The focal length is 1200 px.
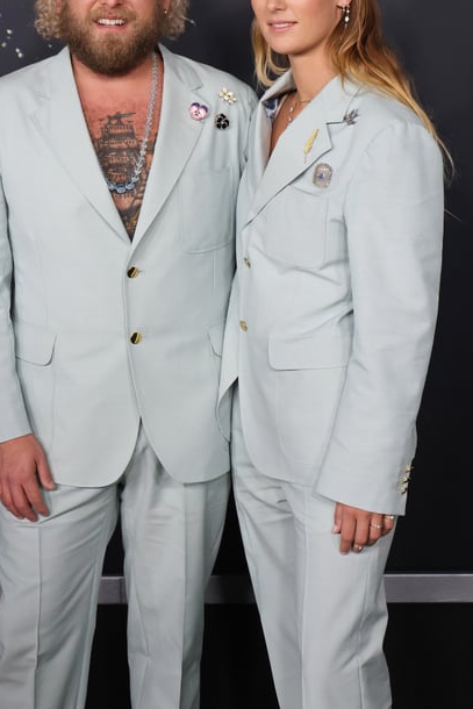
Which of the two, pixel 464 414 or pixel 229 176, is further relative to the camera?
pixel 464 414

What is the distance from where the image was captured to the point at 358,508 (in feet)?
6.66

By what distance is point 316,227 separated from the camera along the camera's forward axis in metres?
2.05

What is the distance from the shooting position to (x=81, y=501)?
7.52 feet

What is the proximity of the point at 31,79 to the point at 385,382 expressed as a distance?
0.89 m

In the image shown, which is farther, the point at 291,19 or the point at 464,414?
the point at 464,414

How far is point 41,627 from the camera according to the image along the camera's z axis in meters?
2.29

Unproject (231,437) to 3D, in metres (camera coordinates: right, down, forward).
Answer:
(-0.01, 0.16, 2.35)

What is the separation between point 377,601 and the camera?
6.96 feet

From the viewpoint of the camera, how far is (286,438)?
2.13 metres

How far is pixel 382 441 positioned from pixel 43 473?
66cm

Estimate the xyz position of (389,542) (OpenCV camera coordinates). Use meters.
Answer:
(0.27, 0.33, 2.11)

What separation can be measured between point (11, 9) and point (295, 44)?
0.88 meters

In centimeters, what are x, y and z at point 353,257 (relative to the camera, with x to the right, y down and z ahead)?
(19, -16, 200)

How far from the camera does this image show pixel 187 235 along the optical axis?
227 centimetres

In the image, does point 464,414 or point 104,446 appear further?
point 464,414

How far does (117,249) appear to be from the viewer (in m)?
2.22

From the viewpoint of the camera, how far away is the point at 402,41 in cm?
273

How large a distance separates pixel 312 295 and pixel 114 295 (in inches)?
15.3

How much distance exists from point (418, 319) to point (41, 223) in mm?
719

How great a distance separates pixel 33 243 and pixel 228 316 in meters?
0.40
